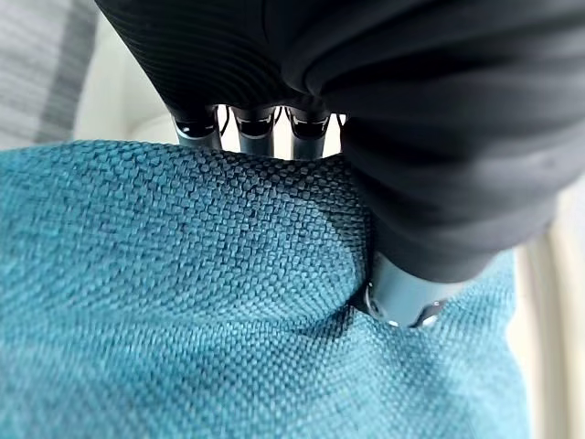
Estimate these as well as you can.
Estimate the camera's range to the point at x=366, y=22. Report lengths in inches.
1.8 in.
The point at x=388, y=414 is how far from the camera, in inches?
About 4.2 in.
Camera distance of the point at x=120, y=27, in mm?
Maybe 72 mm.
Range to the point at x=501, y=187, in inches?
That's 2.2 in.
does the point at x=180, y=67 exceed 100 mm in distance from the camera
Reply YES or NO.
NO.
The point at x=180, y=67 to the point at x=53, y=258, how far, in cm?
Straight line: 6.6 cm.
